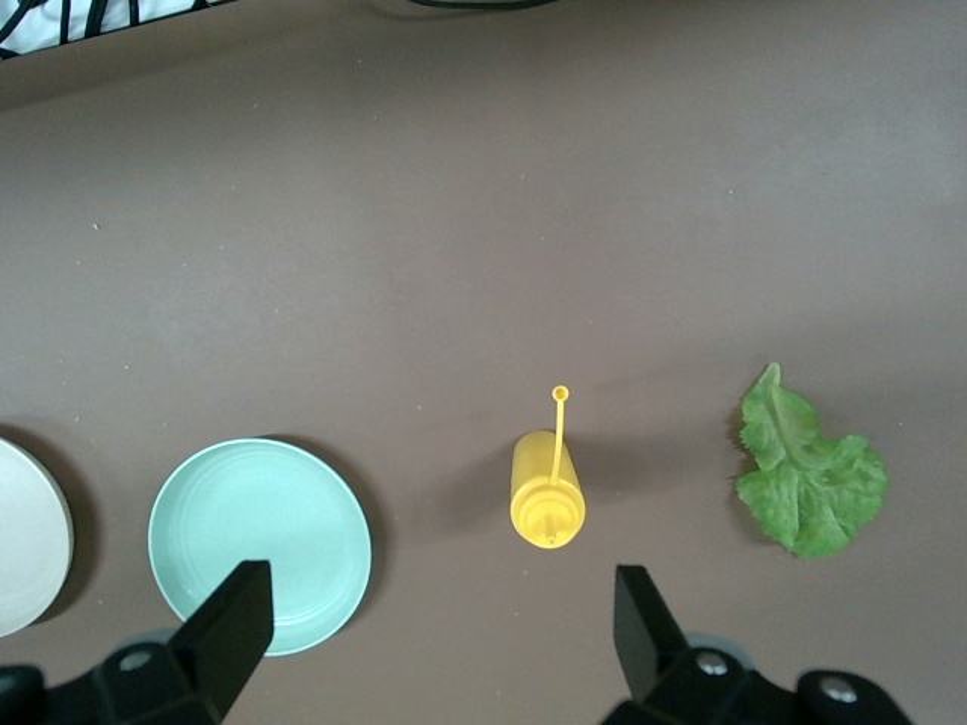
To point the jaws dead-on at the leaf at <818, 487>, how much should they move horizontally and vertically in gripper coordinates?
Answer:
Right 296 millimetres / down 83 millimetres
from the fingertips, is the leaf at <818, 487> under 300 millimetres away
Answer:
Nope
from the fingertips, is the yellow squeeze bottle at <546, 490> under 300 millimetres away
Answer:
Yep
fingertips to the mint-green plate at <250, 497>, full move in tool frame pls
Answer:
Left 200 millimetres / down 101 millimetres / forward 353 millimetres
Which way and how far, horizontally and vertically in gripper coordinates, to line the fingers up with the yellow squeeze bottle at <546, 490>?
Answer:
Right 50 millimetres / down 42 millimetres
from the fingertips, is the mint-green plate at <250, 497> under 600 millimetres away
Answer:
Yep
